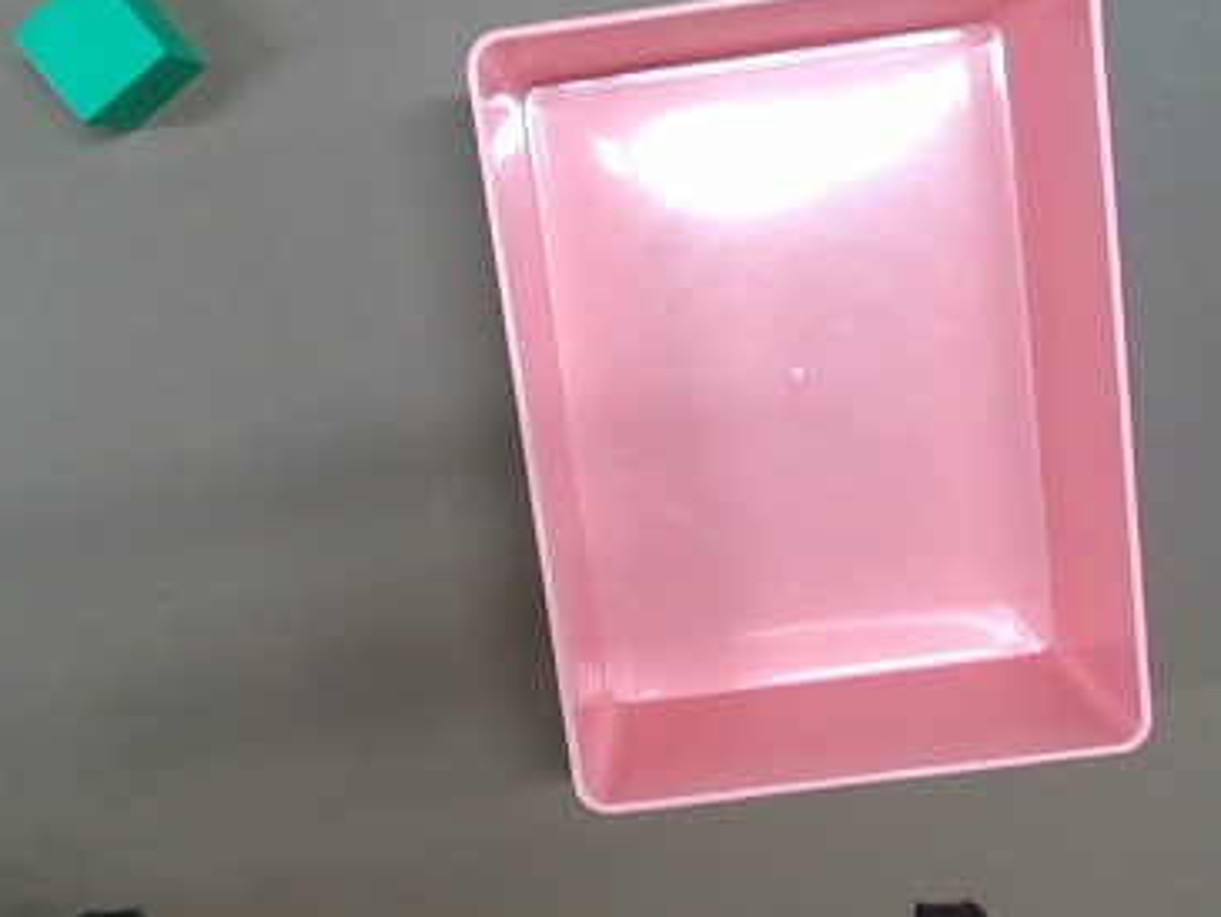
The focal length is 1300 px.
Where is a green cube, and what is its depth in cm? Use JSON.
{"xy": [102, 45], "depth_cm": 54.5}
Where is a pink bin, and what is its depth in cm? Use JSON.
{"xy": [807, 229], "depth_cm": 59.7}
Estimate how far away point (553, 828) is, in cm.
65.4
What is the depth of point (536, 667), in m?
0.639
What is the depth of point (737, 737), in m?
0.587
